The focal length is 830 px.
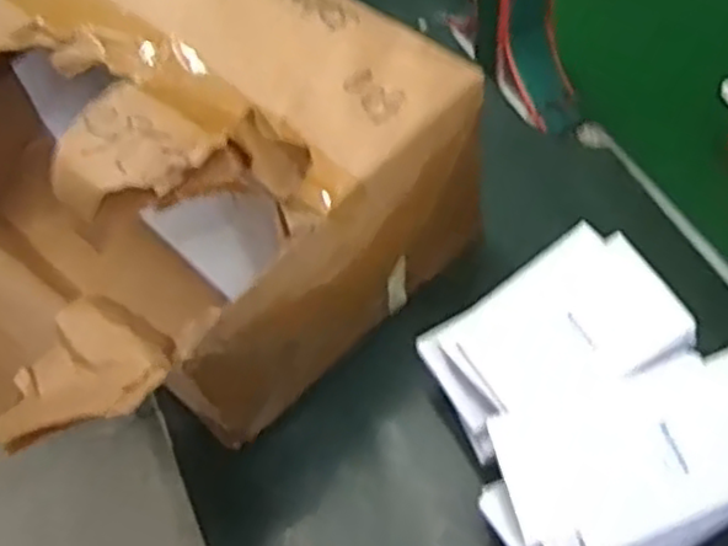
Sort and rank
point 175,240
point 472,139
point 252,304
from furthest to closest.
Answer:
point 175,240 > point 472,139 > point 252,304

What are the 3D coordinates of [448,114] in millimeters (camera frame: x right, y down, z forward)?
(49, -93, 488)

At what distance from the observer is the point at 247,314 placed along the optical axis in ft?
1.421

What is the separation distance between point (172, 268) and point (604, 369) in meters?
0.367

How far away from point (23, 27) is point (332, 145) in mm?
261

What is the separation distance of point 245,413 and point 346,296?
0.306ft

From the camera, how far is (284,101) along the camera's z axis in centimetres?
49.8

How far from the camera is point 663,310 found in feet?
1.593

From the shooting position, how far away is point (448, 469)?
0.541 meters

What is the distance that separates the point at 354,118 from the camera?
48.6 cm

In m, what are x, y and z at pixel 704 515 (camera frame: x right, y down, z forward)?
(0.171, 0.122, 0.427)

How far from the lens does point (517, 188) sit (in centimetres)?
68.8

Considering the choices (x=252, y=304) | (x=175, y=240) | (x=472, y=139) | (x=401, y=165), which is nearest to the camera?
(x=252, y=304)

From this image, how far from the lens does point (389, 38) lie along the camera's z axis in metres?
0.522

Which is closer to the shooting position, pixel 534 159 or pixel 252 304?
pixel 252 304

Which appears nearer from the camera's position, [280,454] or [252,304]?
[252,304]

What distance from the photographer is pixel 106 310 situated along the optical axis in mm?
471

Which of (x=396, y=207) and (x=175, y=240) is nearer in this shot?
(x=396, y=207)

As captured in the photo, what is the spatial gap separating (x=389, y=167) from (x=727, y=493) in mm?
243

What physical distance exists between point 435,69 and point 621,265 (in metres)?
0.160

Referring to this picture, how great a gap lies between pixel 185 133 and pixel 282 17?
0.406ft

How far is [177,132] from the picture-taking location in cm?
46.7

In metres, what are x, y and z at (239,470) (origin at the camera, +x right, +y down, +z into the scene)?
(-0.082, 0.128, 0.544)
